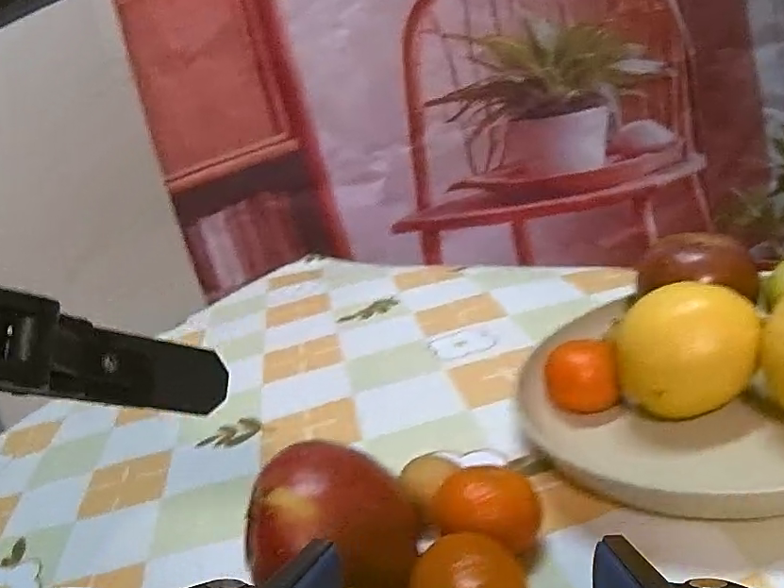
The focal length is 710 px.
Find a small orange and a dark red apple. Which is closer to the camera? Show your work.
Small orange: at (492, 503), depth: about 23.7 cm
Dark red apple: at (319, 491), depth: about 21.4 cm
Comparison: 21.4 < 23.7
Closer to the camera: dark red apple
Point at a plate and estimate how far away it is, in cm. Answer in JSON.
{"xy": [743, 461], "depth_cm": 25.9}
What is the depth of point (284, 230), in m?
0.90
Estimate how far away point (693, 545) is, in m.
0.23
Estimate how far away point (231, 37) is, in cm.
78.4
